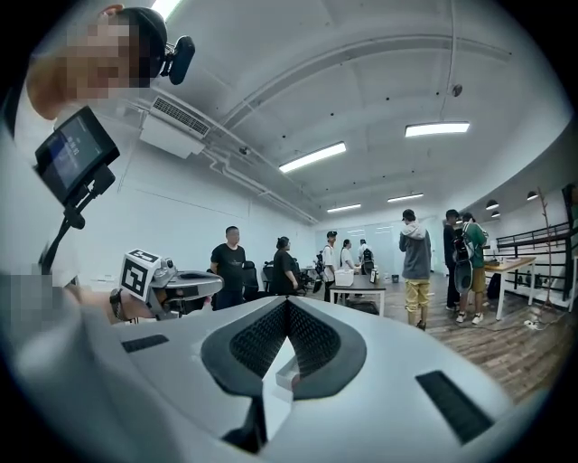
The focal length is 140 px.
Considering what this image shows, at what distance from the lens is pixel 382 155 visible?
2995 millimetres

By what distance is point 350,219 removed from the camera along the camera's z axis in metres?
5.638

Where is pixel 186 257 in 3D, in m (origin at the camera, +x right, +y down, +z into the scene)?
(-1.725, 0.449, 2.022)

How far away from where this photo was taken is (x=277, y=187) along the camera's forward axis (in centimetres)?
438.0

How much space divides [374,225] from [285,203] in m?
3.784

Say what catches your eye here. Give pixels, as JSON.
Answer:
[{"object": "box", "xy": [287, 371]}]

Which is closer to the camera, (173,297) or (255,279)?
(173,297)

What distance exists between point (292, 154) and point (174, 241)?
10.368ft

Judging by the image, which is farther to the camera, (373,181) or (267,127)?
(373,181)

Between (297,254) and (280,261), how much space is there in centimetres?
295.1

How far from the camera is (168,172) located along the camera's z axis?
1.852m

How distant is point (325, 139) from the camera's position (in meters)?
2.678

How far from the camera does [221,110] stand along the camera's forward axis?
1.663 metres

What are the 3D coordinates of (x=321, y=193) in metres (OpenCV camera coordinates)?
(1.394, -1.564, 5.426)

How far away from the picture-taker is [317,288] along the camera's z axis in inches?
104.41

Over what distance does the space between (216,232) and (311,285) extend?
3.871m

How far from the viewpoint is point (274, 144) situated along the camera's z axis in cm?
281.2

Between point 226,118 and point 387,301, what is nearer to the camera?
point 226,118
